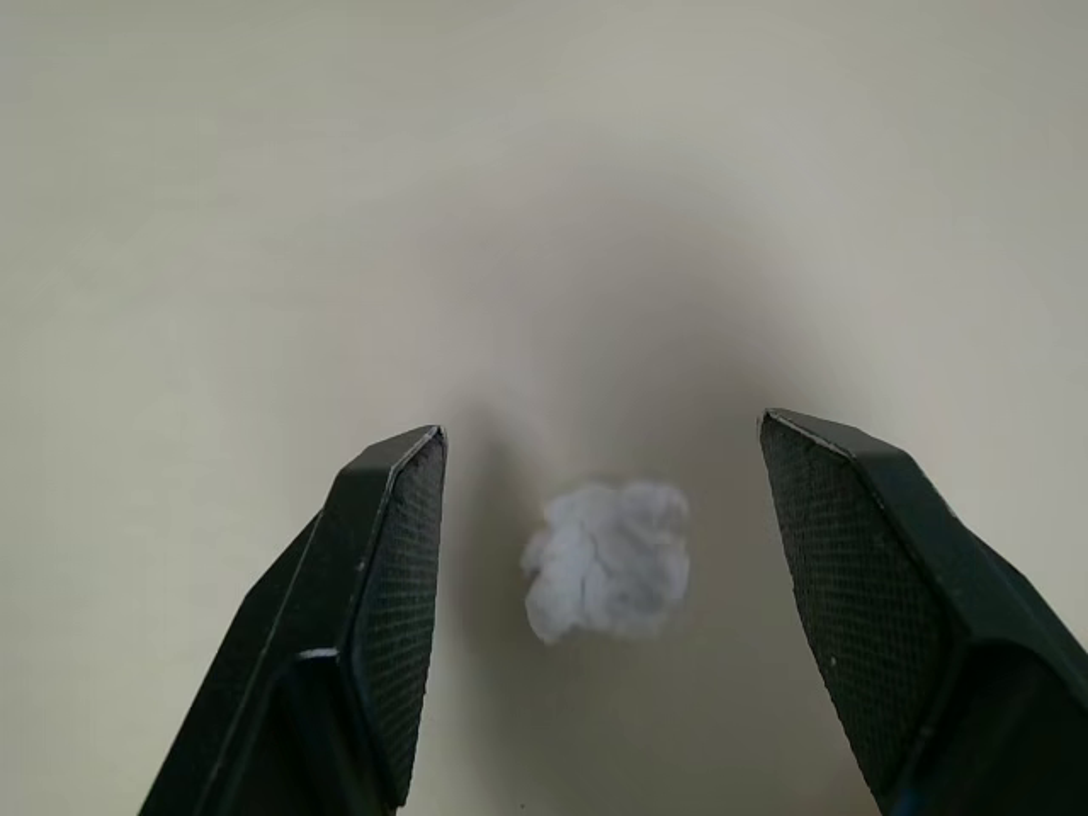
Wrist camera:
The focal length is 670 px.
I'd like to know the width of the small crumpled white wad. In cm, please. 3.2 centimeters
